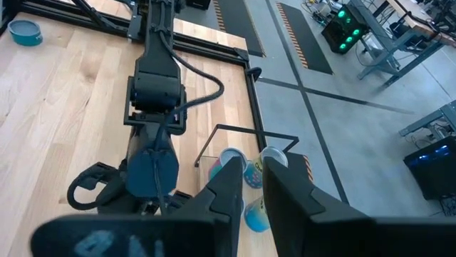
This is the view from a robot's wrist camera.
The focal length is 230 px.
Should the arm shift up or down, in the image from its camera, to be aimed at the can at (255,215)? down
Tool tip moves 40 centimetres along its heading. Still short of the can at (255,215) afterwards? nope
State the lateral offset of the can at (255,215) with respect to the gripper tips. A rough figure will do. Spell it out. right by five centimetres
